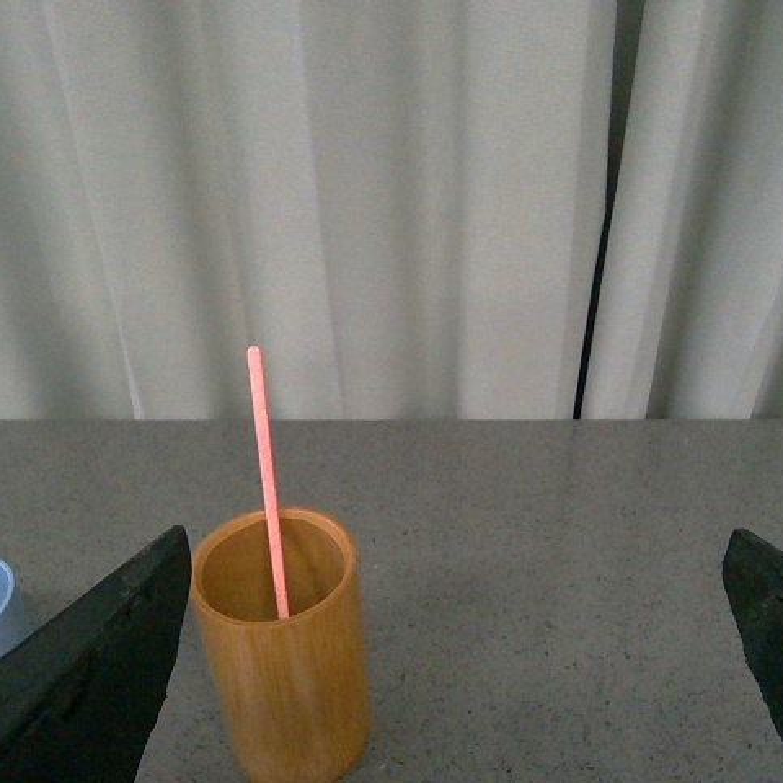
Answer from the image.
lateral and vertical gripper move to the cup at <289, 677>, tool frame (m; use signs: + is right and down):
[-0.053, 0.180]
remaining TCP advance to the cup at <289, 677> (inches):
4.4
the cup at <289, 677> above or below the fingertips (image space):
below
